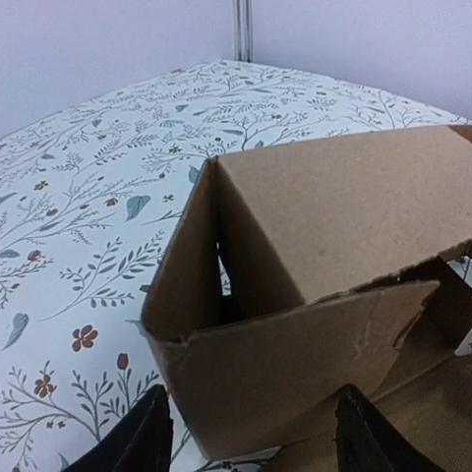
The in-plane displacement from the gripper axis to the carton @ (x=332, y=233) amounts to 0.7 in right and 2.1 in up.
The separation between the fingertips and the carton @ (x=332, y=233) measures 2.3 in.
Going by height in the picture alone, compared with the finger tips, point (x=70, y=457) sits lower.
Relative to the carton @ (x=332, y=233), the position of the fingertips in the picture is lower.
